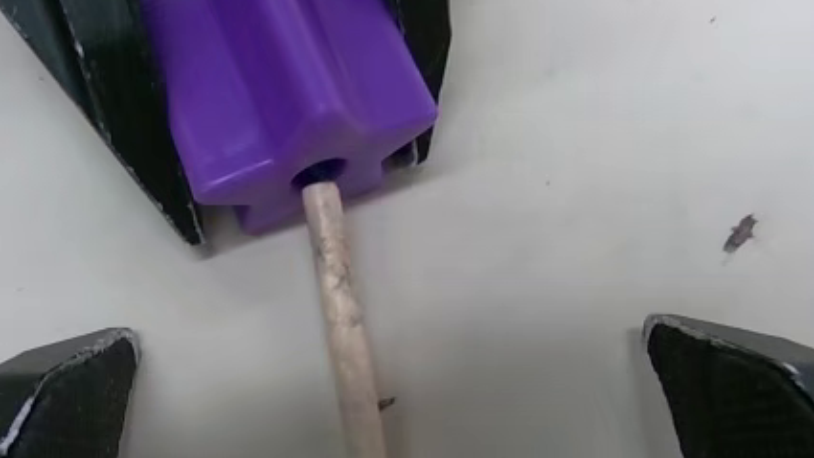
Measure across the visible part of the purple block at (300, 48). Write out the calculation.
Actual size ≈ 3.1 cm
Opposite edges: (168, 115), (386, 6)
Size in pixels = sqrt((386 - 168)^2 + (115 - 6)^2) = 244 px
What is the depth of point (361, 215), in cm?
11.0
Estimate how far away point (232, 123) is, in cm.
9.2
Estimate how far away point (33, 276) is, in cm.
10.5
